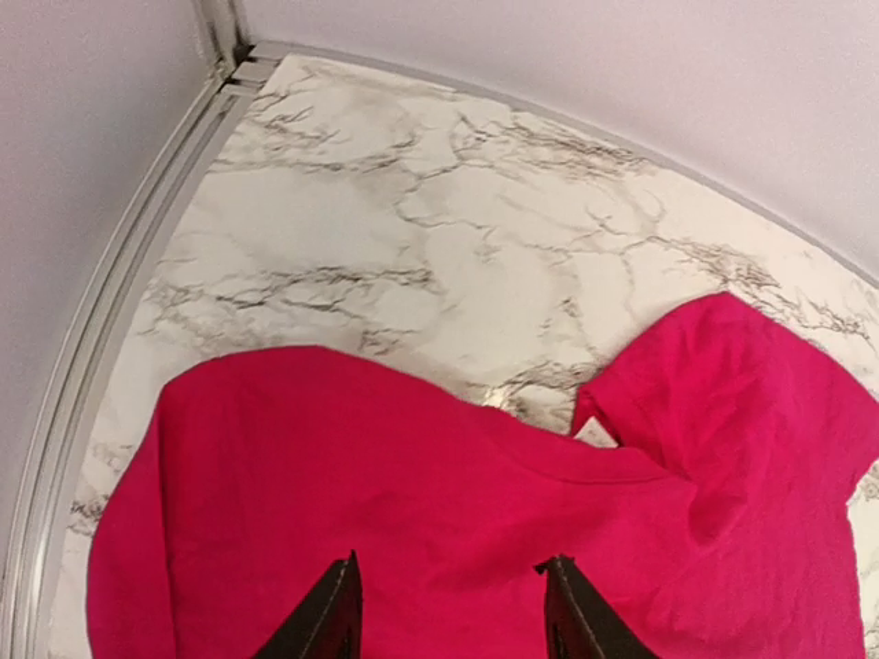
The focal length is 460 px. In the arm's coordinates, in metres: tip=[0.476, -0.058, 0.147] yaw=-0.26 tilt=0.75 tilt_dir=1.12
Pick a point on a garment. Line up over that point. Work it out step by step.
Garment: pixel (412, 481)
Spot straight below the gripper: (410, 524)
Error right in the image ≈ 0.001 m
Error up in the image ≈ 0.022 m
Image right, in the arm's axes = (cos(yaw), sin(yaw)) = (cos(-0.26), sin(-0.26)) = (0.966, -0.257)
Image up, in the arm's axes = (-sin(yaw), cos(yaw)) = (0.257, 0.966)
Move = error right × image right + error up × image up = 0.001 × (0.966, -0.257) + 0.022 × (0.257, 0.966) = (0.007, 0.021) m
Target = tip + move = (0.476, -0.058) + (0.007, 0.021) = (0.483, -0.037) m
Length of the move = √(0.007² + 0.021²) = 0.022 m
Lined up to begin with (within 0.02 m)? 0.022 ≥ 0.02, so no
